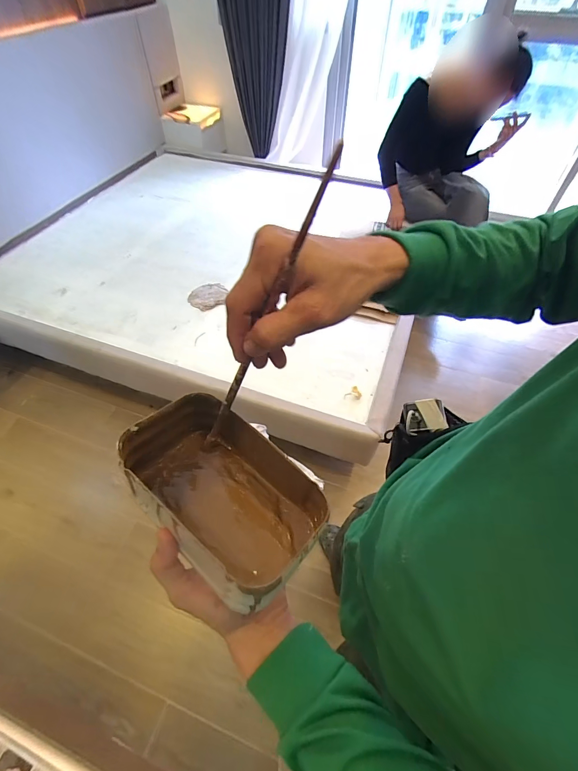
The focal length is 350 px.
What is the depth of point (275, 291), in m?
0.261
